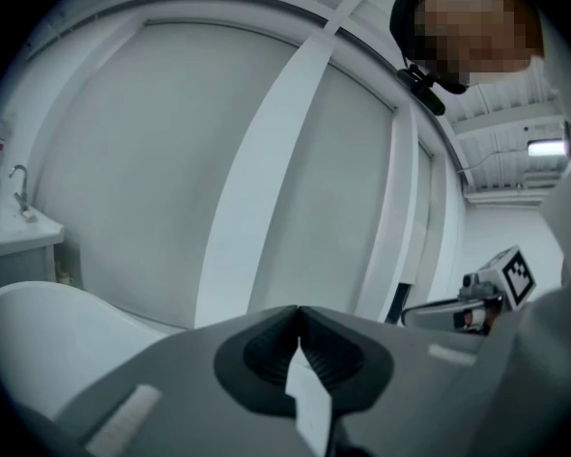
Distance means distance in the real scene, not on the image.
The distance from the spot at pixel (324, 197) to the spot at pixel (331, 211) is 10 centimetres.
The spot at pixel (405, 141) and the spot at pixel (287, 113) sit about 111 centimetres from each other.
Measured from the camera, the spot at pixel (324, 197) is 84 centimetres away.
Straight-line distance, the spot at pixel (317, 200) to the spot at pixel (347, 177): 29 centimetres.
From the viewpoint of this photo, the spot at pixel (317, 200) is 83 centimetres away.
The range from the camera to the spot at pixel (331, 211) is 86 centimetres.
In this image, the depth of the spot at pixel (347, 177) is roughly 89 centimetres.
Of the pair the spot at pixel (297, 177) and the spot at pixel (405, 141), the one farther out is the spot at pixel (405, 141).
